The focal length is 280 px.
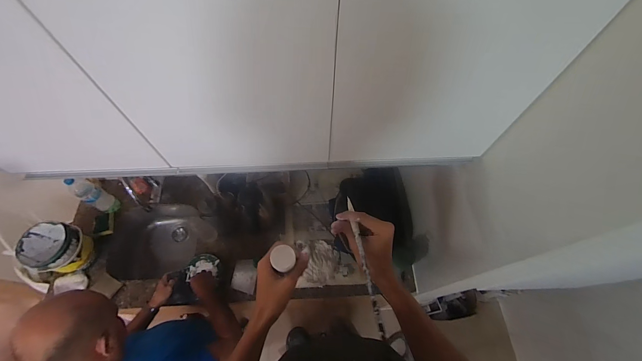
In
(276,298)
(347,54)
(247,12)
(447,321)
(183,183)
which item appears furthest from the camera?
(447,321)

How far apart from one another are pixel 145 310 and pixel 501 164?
122.9 cm

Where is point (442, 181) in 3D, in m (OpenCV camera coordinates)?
(0.392, 0.003, 0.912)

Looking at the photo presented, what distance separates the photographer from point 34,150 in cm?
70.6

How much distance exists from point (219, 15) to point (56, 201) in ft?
5.201

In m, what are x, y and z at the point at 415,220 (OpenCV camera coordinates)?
(0.391, 0.166, 1.168)

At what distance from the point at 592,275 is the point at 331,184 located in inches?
36.82

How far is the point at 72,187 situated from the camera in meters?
1.115

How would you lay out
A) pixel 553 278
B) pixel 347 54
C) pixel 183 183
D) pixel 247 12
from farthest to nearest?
pixel 183 183 > pixel 553 278 > pixel 347 54 > pixel 247 12

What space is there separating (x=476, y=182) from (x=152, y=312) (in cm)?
116.7

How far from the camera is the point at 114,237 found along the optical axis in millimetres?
1274

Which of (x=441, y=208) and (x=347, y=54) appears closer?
(x=347, y=54)

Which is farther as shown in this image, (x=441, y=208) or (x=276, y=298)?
(x=441, y=208)

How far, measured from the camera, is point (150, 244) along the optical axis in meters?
1.445

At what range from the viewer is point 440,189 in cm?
93.2

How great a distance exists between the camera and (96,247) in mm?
1249

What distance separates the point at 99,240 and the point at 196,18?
1185 mm

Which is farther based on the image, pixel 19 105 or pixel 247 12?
pixel 19 105

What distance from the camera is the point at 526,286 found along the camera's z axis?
3.290ft

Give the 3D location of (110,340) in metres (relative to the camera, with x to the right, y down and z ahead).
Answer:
(-0.504, 0.383, 0.679)

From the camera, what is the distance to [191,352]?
2.701 ft

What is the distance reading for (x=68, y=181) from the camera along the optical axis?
3.566ft

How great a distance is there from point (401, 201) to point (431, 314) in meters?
0.837
